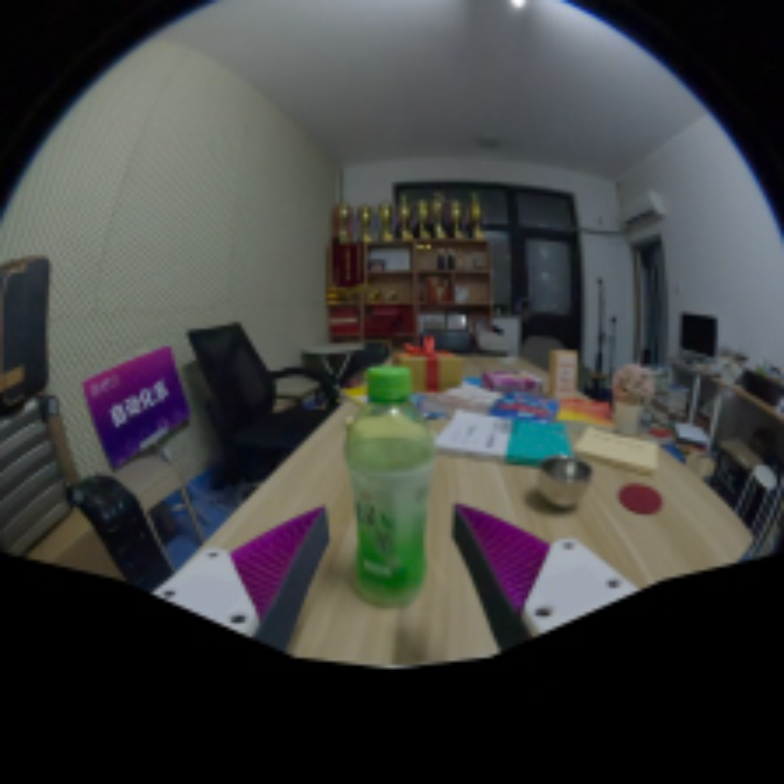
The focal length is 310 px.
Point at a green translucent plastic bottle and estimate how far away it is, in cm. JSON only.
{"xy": [390, 449], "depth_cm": 18.4}
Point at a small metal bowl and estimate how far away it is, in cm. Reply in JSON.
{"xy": [561, 481], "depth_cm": 33.2}
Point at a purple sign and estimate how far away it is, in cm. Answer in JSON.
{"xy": [134, 421], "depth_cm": 96.2}
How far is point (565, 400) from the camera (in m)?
0.782
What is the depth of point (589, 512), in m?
0.332
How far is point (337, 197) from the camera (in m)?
3.109
